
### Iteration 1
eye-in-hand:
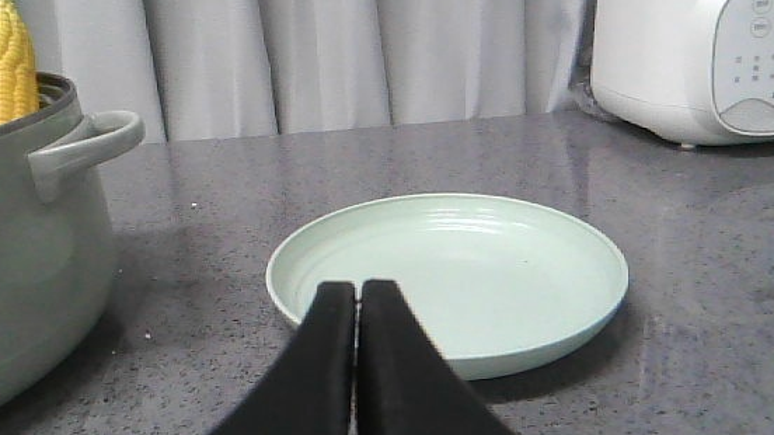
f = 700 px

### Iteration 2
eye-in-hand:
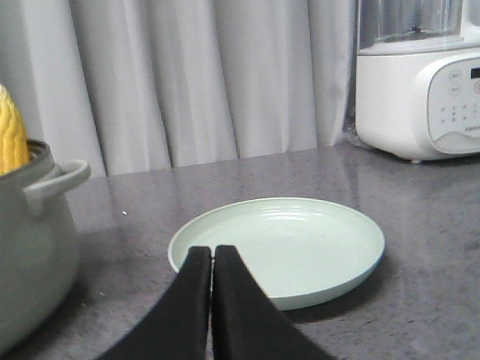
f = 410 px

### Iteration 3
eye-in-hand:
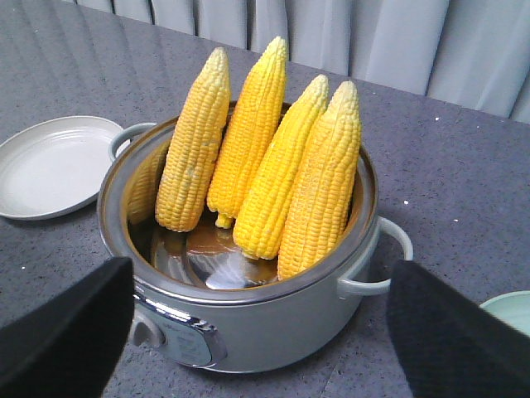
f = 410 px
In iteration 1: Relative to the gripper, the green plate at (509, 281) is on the right.
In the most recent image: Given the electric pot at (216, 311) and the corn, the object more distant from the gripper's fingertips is the corn.
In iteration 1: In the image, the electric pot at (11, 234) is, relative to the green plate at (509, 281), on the left.
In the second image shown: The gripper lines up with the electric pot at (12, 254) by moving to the left.
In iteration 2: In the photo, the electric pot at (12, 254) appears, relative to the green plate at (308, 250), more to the left.
